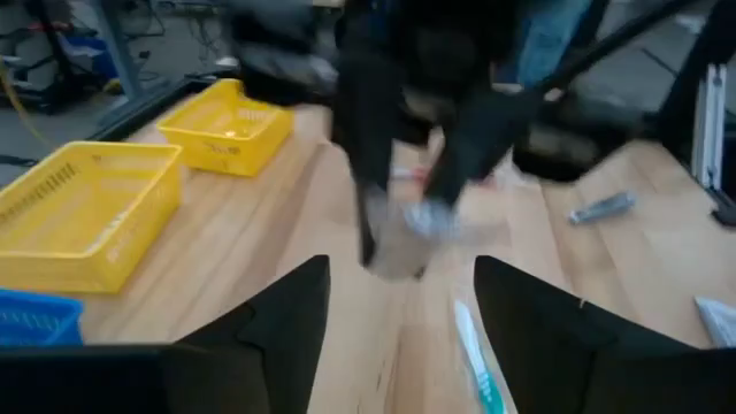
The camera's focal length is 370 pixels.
Query: Which side of the fingers is the toothbrush at pixel [489, 395] on, and how far over? I need it in cm. Roughly is fine.
Result: Just about 6 cm right.
Query: What's the approach distance from the fingertips to the toothbrush at pixel [489, 395]? I need it in cm. Roughly is fine.
Result: Looks like 8 cm.
Query: So is the yellow tray at pixel [87, 207] left of the fingers, or right of them?
Result: The yellow tray at pixel [87, 207]? left.
Query: What's the approach distance from the fingertips to the yellow tray at pixel [87, 207]? I need it in cm. Roughly is fine.
Result: 24 cm from the fingertips.
Query: Which way, up or down in the wrist camera picture, should the jaws move so they point straight at the toothbrush at pixel [489, 395]?
Result: Nudge it down.
